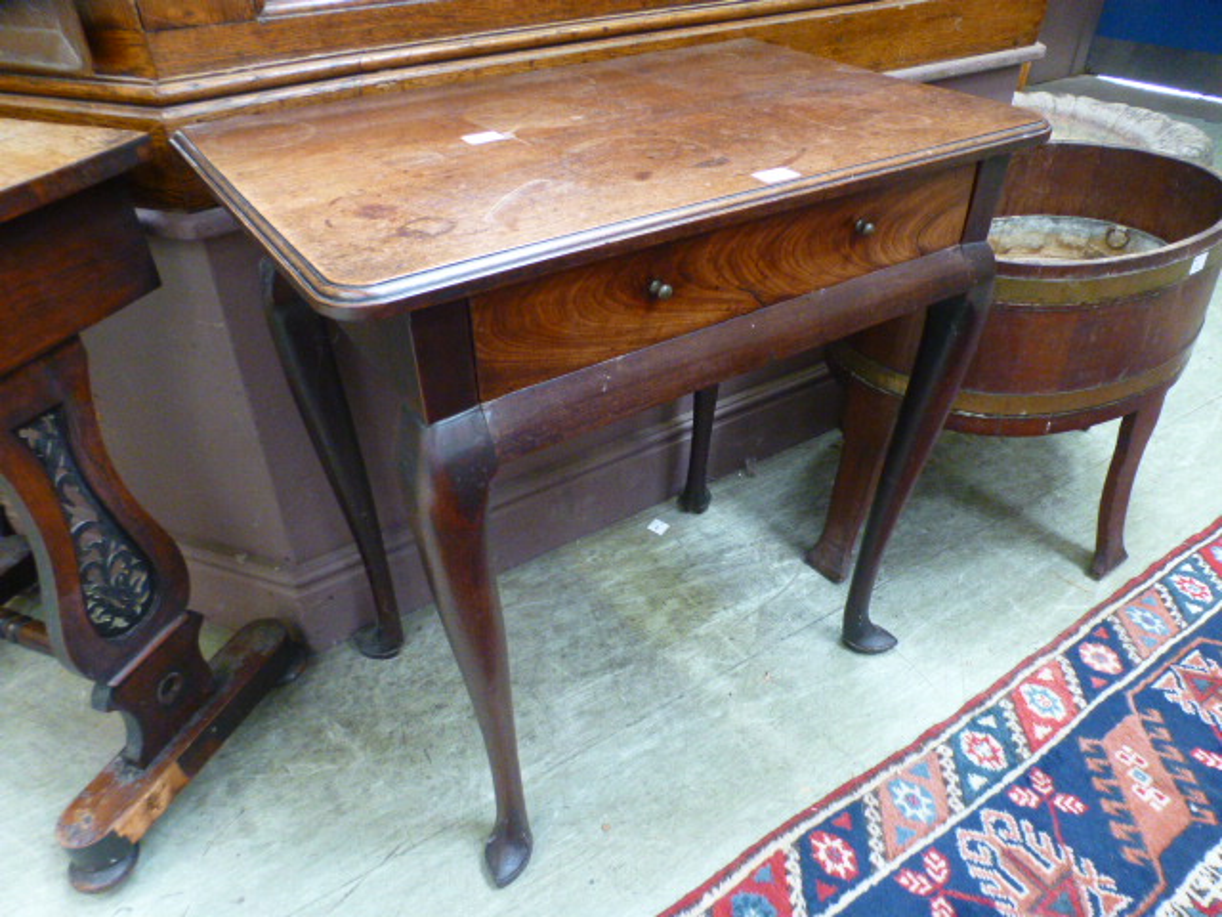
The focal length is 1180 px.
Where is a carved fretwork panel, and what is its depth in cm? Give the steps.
Pixel: (94, 535)
Opposite edges: (41, 415), (132, 627)
Size in the image = √((132 − 41)² + (627 − 415)²) = 231 px
True size ≈ 25.6 cm
Depth = focal length × true size ÷ size in the image = 1180 × 25.6 ÷ 231 = 130.8 cm
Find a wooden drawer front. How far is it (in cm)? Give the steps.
Pixel: (705, 281)
Opposite edges: (476, 350), (969, 193)
Size in the image = √((969 − 476)² + (350 − 193)²) = 517 px
True size ≈ 47.0 cm
Depth = focal length × true size ÷ size in the image = 1180 × 47.0 ÷ 517 = 107.3 cm
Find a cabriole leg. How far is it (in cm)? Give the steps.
Pixel: (470, 604)
Opposite edges: (440, 425), (516, 875)
Size in the image = √((516 − 440)² + (875 − 425)²) = 456 px
True size ≈ 41.2 cm
Depth = focal length × true size ÷ size in the image = 1180 × 41.2 ÷ 456 = 106.6 cm
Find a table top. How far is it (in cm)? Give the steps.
Pixel: (571, 163)
Opposite edges: (235, 209), (1037, 117)
Size in the image = √((1037 − 235)² + (209 − 117)²) = 807 px
True size ≈ 75.8 cm
Depth = focal length × true size ÷ size in the image = 1180 × 75.8 ÷ 807 = 110.8 cm
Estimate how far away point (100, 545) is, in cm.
129.5
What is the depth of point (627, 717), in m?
1.551
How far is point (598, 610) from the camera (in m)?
1.738
